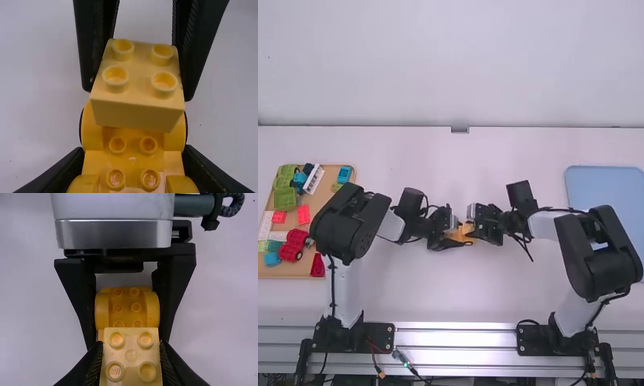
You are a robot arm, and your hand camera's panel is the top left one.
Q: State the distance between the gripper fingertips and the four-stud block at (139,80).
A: My estimate: 5.5 centimetres.
